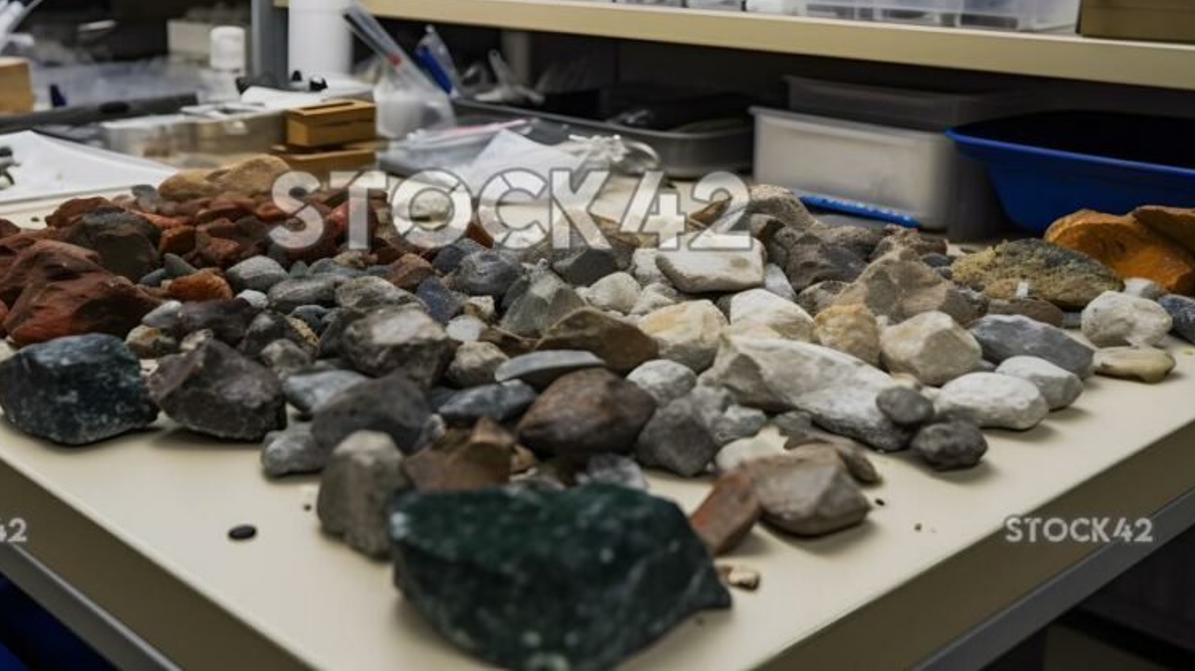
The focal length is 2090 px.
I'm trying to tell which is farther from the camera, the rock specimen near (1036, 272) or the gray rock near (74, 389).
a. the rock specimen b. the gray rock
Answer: a. the rock specimen
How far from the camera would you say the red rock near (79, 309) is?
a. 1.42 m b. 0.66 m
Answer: a. 1.42 m
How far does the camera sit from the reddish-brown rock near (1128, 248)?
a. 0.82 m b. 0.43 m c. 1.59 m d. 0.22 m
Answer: c. 1.59 m
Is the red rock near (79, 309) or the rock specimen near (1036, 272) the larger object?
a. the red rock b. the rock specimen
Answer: b. the rock specimen
